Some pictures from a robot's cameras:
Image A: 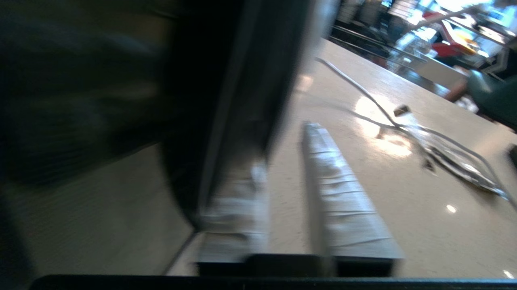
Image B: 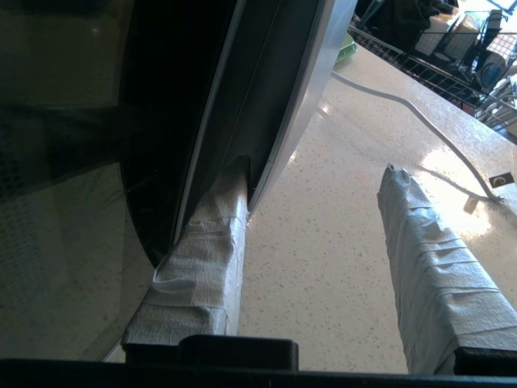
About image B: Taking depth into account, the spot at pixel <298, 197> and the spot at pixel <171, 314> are 272 mm apart.
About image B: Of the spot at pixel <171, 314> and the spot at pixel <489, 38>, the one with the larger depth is the spot at pixel <489, 38>.
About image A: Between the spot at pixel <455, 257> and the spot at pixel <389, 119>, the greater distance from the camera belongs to the spot at pixel <389, 119>.
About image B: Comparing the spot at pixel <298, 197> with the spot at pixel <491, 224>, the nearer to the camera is the spot at pixel <298, 197>.
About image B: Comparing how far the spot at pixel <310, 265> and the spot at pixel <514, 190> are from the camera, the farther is the spot at pixel <514, 190>.
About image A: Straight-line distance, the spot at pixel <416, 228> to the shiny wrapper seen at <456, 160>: 205 mm.
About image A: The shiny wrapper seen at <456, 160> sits 457 mm from the camera.
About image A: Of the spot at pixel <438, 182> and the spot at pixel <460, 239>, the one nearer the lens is the spot at pixel <460, 239>.
